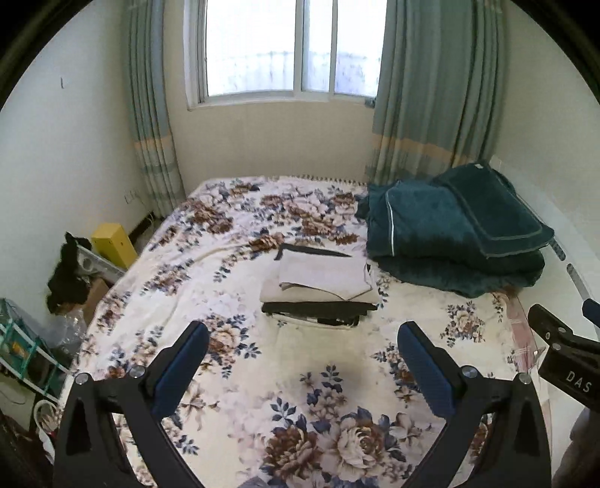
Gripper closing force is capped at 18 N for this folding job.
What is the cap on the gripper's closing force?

The gripper's closing force is capped at 18 N.

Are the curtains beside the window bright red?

No, they're mostly grey-green.

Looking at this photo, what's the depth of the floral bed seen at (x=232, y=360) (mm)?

561

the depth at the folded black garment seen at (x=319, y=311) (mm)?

602

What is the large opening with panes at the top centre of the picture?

A window.

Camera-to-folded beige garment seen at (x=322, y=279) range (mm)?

594

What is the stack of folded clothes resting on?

The floral bed cover.

